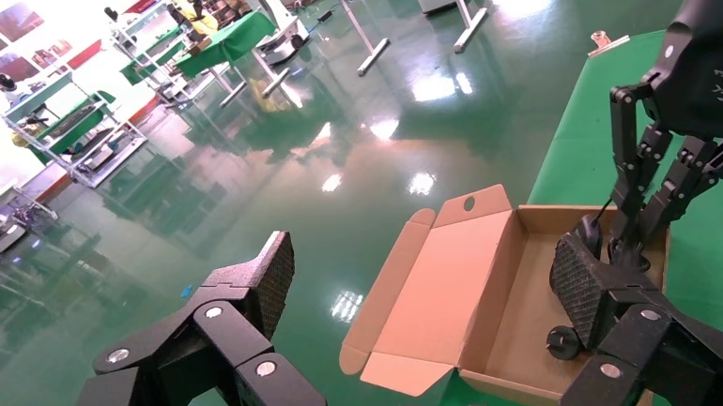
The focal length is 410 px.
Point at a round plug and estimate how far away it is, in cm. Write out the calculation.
Location: (561, 338)
Opposite edges: (555, 327), (571, 360)
Span in the image = sqrt((571 - 555)^2 + (360 - 327)^2) = 37 px
Real span ≈ 3.7 cm
Distance from the camera = focal length * real span / span in the image = 410 * 3.7 / 37 = 41.0 cm
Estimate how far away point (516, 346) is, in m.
0.473
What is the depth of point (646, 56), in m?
0.713
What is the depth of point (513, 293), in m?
0.521
